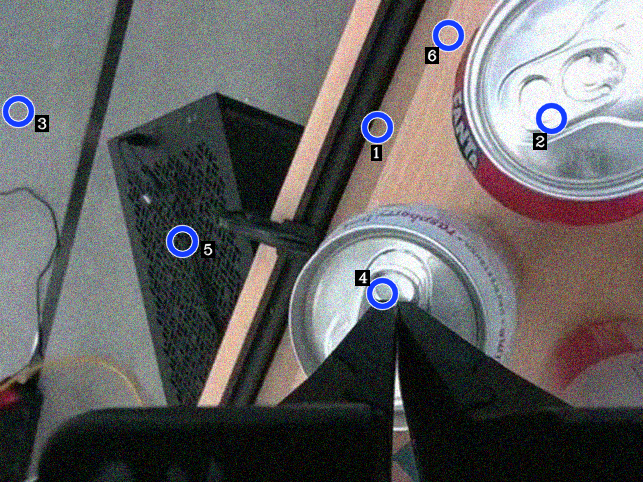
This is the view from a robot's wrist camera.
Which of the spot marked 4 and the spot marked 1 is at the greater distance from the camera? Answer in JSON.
{"result": "spot marked 1"}
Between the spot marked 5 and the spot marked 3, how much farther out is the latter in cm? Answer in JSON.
{"result_cm": 122.7}
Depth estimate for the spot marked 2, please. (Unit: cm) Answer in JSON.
{"result_cm": 8.8}
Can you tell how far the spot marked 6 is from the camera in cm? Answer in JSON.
{"result_cm": 21.7}
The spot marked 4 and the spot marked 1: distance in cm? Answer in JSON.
{"result_cm": 17.4}
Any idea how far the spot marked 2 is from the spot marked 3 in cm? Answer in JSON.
{"result_cm": 235.6}
